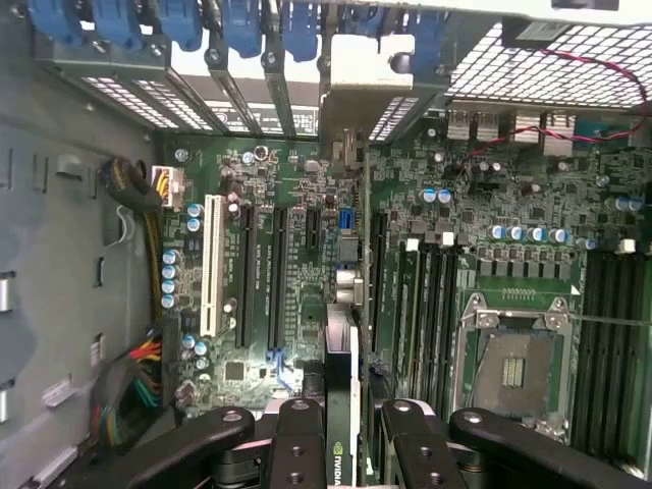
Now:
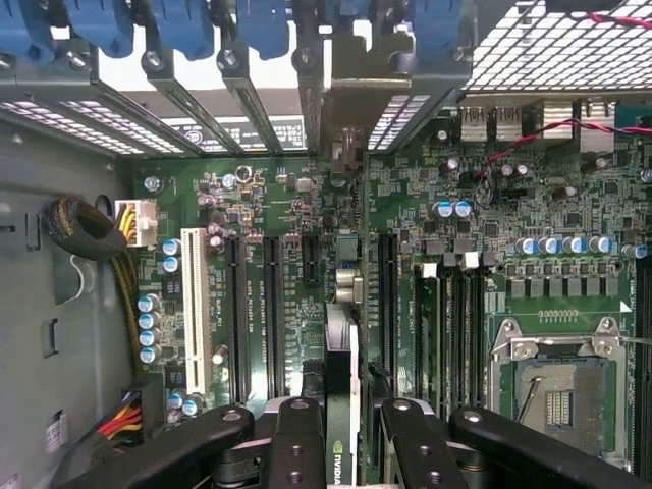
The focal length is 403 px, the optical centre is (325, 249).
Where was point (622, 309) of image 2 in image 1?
[573, 292]
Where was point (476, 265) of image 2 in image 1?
[451, 243]
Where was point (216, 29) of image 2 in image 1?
[263, 36]
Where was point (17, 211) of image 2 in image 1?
[84, 165]
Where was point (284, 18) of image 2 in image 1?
[314, 32]
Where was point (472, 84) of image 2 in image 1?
[457, 91]
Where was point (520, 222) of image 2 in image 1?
[492, 212]
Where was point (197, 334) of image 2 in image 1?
[212, 285]
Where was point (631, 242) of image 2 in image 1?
[584, 236]
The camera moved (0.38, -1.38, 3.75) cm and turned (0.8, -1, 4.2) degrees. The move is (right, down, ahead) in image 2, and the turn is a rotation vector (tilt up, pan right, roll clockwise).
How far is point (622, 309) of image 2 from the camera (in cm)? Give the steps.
Match in image 1: (573, 292)
Lens distortion: small
Without the rotation = (573, 292) rotated by (-0.8, 1, -4.2) degrees = (586, 279)
Shift in x = 586 - 622 = -36 px
Pixels from centre = 586 - 325 = 261 px
Depth = (focal length * move right - pixels from centre * move ahead) / shift = (403 * 0.38 - 261 * 3.75) / (-36) = (153.14 - 978.75) / (-36) = -825.61 / (-36) = 22.9 cm
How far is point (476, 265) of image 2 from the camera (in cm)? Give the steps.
Match in image 1: (451, 243)
Lens distortion: small
Without the rotation = (451, 243) rotated by (-0.8, 1, -4.2) degrees = (458, 239)
Shift in y = 239 - 265 = -26 px
Pixels from centre = 239 - 249 = -10 px
Depth = (focal length * move down - pixels from centre * move ahead) / shift = (403 * (-1.38) - (-10) * 3.75) / (-26) = (-556.14 - (-37.5)) / (-26) = -518.64 / (-26) = 19.9 cm
